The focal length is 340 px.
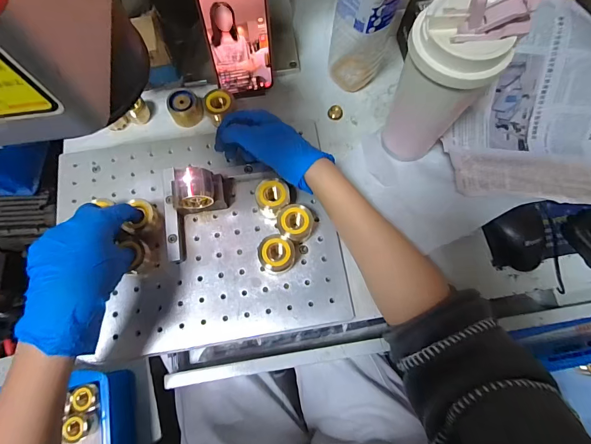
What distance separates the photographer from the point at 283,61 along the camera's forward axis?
19.15 inches

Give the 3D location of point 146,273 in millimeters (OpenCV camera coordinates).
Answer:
(-177, 61, 399)

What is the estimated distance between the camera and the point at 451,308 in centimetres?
32.3

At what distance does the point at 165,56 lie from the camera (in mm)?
439

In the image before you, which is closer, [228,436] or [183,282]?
[183,282]

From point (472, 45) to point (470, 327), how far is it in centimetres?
24.5

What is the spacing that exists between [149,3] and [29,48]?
35.1cm

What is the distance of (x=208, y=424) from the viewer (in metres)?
0.473

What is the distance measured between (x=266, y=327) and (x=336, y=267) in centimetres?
10.8

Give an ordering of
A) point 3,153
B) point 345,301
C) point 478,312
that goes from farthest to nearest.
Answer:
point 3,153, point 345,301, point 478,312

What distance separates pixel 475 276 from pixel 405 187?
13.5 centimetres

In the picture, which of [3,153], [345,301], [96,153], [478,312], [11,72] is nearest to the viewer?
[11,72]

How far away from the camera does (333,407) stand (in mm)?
503

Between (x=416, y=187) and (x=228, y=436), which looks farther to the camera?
(x=228, y=436)

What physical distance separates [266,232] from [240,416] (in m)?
0.288

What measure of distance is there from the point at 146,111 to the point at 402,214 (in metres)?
0.368

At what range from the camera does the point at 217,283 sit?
39.8 centimetres

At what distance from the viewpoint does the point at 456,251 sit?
406 millimetres

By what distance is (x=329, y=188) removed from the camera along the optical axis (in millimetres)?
366

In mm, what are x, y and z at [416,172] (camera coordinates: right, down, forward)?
(158, -65, 438)

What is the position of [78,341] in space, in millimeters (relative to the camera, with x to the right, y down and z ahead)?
(-167, 92, 259)

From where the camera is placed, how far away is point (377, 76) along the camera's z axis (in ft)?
1.596
